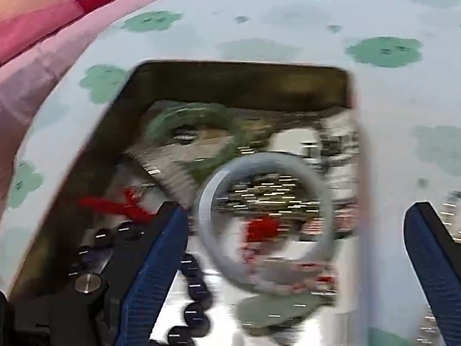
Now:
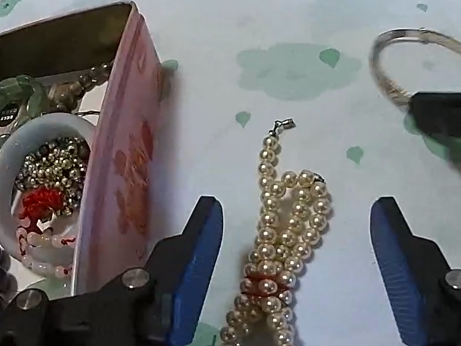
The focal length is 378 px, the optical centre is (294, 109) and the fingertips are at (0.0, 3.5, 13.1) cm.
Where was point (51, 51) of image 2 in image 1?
[240, 85]
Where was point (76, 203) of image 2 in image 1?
[290, 233]
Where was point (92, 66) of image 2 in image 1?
[283, 111]
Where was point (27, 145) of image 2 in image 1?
[237, 174]
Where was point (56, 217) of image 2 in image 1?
[269, 242]
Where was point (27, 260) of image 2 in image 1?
[254, 278]
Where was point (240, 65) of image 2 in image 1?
[415, 138]
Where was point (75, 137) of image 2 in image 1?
[292, 176]
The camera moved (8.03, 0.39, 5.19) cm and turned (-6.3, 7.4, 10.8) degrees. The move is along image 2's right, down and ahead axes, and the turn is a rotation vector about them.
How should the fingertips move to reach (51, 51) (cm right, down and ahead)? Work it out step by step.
Same point in image 1: (240, 85)
Lens distortion: too large to triangulate
Depth: about 19.3 cm
Right of the camera: about -14.8 cm
Down from the camera: about -3.5 cm
From the fingertips = (right, down, depth) - fingertips = (-14.8, -3.5, 19.3) - (0.0, 3.5, 13.1) = (-14.8, -7.0, 6.2) cm
If I closed now, would that point be between the fingertips? no
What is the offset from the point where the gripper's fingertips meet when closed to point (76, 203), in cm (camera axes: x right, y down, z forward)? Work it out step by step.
Same point in image 1: (290, 233)
Lens distortion: too large to triangulate
Depth: about 14.6 cm
Right of the camera: about -9.9 cm
Down from the camera: about 4.3 cm
From the fingertips = (right, down, depth) - fingertips = (-9.9, 4.3, 14.6) - (0.0, 3.5, 13.1) = (-9.9, 0.8, 1.5) cm
If I closed now, would that point be between the fingertips? no
